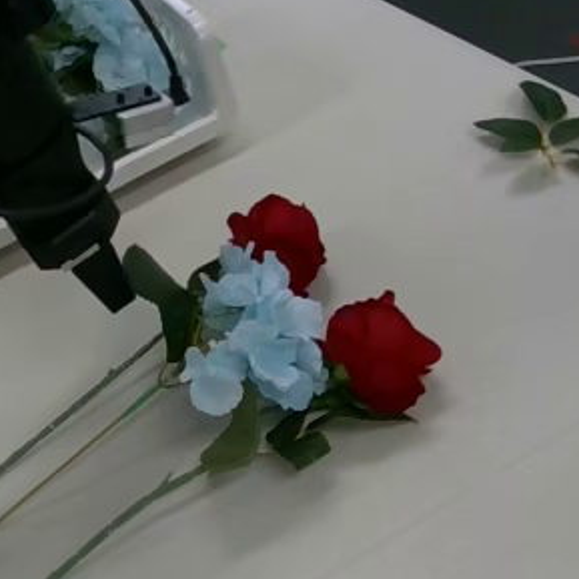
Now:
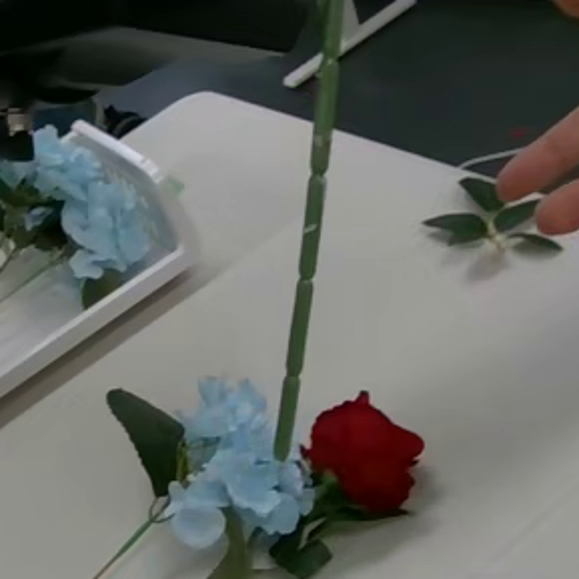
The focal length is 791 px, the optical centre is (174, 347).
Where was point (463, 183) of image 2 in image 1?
[524, 86]
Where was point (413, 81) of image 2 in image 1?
out of view
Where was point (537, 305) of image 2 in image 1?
out of view
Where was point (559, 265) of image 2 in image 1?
out of view
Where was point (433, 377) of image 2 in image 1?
[460, 286]
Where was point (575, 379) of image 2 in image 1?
out of view
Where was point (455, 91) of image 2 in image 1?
out of view
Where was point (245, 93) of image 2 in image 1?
out of view
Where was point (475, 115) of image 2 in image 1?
[535, 12]
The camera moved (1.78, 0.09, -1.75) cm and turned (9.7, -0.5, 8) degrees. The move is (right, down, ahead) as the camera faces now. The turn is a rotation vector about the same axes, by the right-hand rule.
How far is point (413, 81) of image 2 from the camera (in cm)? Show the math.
Match in image 1: out of view, so can't triangulate
Estimated depth ≈ 246.7 cm
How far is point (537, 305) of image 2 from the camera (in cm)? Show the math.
Match in image 1: out of view, so can't triangulate
Estimated depth ≈ 62.0 cm
